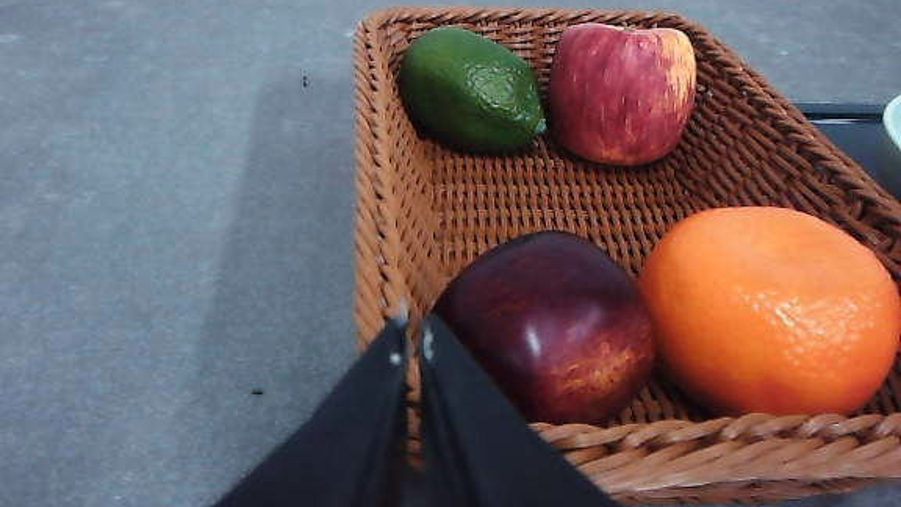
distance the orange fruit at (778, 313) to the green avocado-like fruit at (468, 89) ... 18 cm
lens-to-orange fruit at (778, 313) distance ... 21 cm
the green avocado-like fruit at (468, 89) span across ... 8 cm
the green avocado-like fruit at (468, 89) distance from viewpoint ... 35 cm
